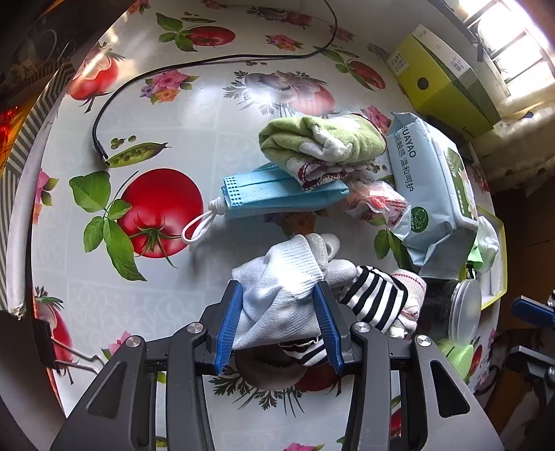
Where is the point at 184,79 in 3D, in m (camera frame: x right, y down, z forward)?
(-0.094, -0.157, 0.162)

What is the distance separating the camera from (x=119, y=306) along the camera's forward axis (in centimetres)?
11.8

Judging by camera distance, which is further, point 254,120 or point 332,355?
point 254,120

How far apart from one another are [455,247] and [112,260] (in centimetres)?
30.1

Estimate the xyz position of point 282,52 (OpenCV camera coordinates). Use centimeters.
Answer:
(0.9, -23.8, 20.7)

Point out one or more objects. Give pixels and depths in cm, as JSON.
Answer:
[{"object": "white glove", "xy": [278, 278], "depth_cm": 11.3}]

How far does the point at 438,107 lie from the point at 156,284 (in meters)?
0.472

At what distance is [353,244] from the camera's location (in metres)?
0.176

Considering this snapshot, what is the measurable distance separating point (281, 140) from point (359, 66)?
0.285 meters

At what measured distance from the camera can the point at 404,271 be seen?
0.153 meters

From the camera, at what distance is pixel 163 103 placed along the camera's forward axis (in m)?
0.152

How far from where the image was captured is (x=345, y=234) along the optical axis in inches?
6.91

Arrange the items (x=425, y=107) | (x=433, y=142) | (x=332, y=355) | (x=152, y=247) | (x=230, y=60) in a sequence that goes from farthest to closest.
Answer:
1. (x=425, y=107)
2. (x=230, y=60)
3. (x=433, y=142)
4. (x=152, y=247)
5. (x=332, y=355)

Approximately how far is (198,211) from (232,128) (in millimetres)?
79

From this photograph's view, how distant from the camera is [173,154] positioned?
148 mm

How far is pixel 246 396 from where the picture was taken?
0.425 feet

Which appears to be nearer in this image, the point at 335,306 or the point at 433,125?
the point at 335,306

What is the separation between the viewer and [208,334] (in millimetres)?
74
